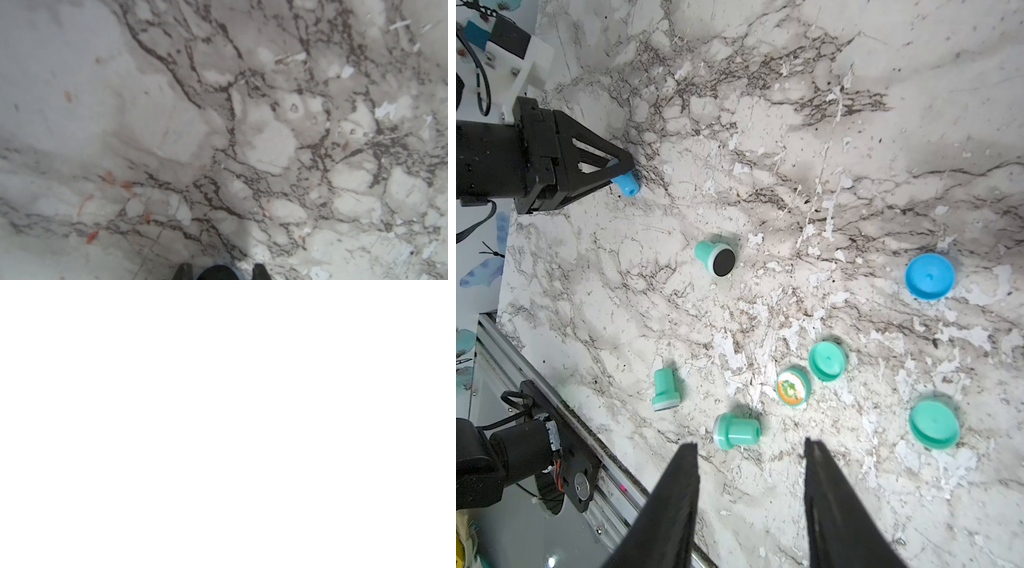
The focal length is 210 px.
**What's the depth of the point at (210, 47) in this frame? A rough figure will do. Use a full sentence.**
From the lens, the point at (210, 47) is about 8 cm away.

**If I'm looking through this camera, how far away is the point at (223, 146)? A rough figure will do. Use a full sentence.**
From the viewpoint of this photo, the point at (223, 146) is 9 cm away.

**Which is the far one, the point at (305, 164) or the point at (75, 7)? Use a full sentence.**
For the point at (305, 164) versus the point at (75, 7), the deeper object is the point at (305, 164).

**For this image, determine the depth of the point at (93, 90). A rough figure will do. Use a full sentence.**
The distance from the camera to the point at (93, 90) is 7 cm.

**Would you say the point at (309, 73) sits under 19 cm away from the camera? Reply YES or NO.**
YES

**What's the distance from my viewpoint to the point at (404, 40)? A rough figure will do. Use a full sentence.**
In camera coordinates, the point at (404, 40) has a depth of 10 cm.

